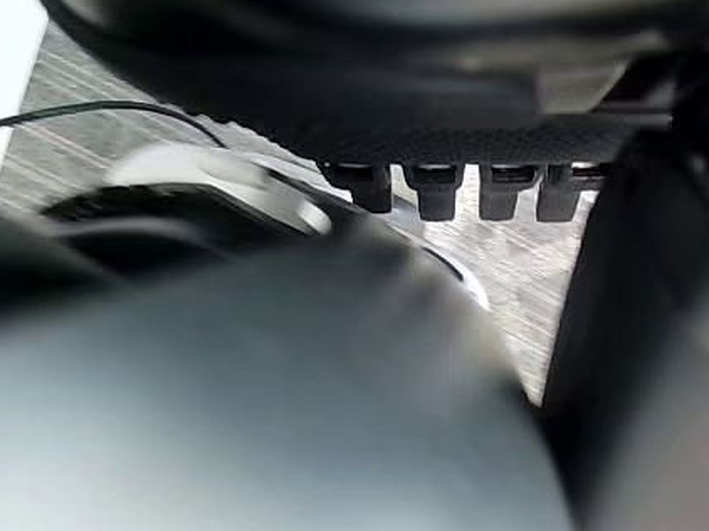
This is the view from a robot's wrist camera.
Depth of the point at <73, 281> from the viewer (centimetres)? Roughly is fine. 7 cm
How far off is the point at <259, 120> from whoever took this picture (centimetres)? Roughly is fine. 7 cm
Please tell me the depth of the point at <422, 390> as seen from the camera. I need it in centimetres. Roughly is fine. 7 cm
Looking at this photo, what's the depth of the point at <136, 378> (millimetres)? 56 mm
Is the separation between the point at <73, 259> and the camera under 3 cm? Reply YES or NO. NO
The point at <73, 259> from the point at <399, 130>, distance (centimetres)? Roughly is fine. 4 cm
